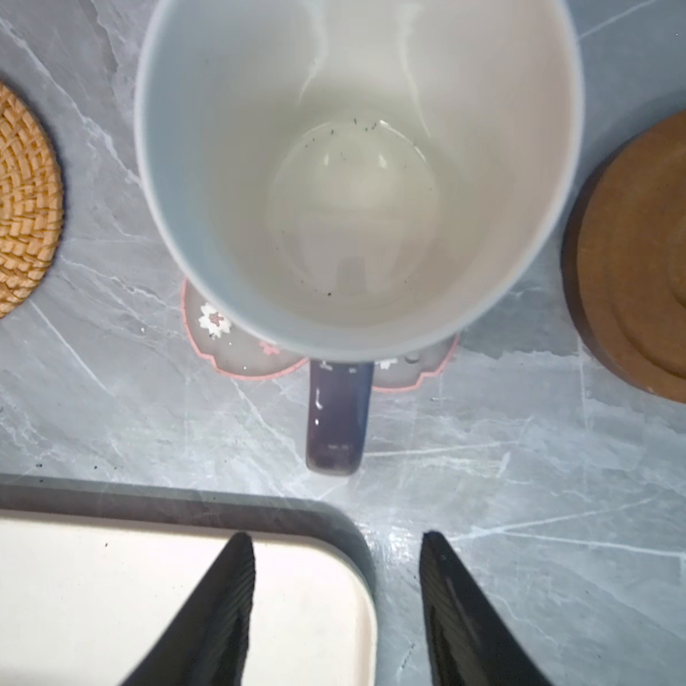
Relative to where the gripper currently aims, the lavender cup @ (x=353, y=166) lies 0.009m right and 0.073m up.
To bring the fingertips to the pink flower coaster @ (x=239, y=356), the gripper must move 0.040m left, 0.003m up and 0.085m forward.
The remaining forward travel before the fingers are even with the lavender cup @ (x=353, y=166) is 0.109m.
